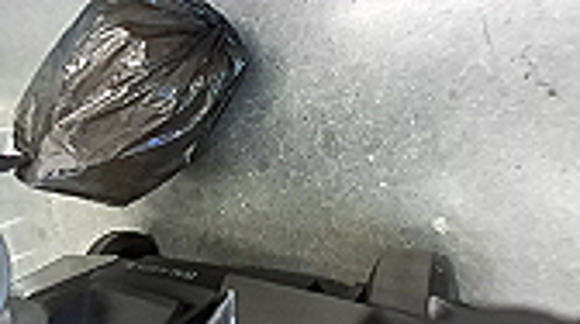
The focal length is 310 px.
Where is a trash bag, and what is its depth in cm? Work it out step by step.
Location: (136, 81)
Edges: (51, 55), (199, 144)
Span in the image = sqrt((199 - 51)^2 + (144 - 55)^2) = 173 px
Real span: about 21.0 cm
Depth = focal length * real span / span in the image = 310 * 21.0 / 173 = 37.6 cm
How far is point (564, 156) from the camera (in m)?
0.31
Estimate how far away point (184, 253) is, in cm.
64.2
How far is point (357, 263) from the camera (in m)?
0.44
